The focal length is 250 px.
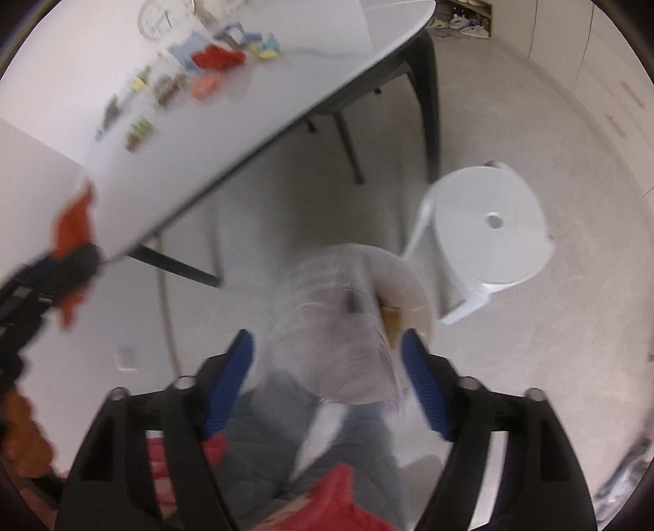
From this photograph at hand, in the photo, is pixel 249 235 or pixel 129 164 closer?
pixel 129 164

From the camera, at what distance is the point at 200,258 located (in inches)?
47.00

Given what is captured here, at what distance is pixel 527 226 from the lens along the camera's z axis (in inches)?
15.42

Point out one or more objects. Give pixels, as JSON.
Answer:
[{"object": "clear ribbed plastic bottle", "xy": [331, 327]}]

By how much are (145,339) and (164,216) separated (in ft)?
4.48

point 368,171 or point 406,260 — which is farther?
point 368,171

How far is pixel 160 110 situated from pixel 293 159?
84.6cm

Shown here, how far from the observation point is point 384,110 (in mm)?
1061

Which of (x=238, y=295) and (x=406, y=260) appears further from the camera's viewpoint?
(x=238, y=295)

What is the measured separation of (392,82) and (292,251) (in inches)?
43.15

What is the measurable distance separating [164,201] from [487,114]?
1.39m

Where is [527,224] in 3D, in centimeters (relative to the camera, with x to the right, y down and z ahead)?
(41.9, -9.1, 39.2)

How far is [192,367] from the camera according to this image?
1.09m

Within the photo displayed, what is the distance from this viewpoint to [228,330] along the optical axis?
1.06 m

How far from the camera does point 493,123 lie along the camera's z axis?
2.889 ft

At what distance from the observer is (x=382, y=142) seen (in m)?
1.03

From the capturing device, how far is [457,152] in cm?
91.3

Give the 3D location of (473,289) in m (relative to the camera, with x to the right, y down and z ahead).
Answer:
(0.277, 0.038, 0.412)
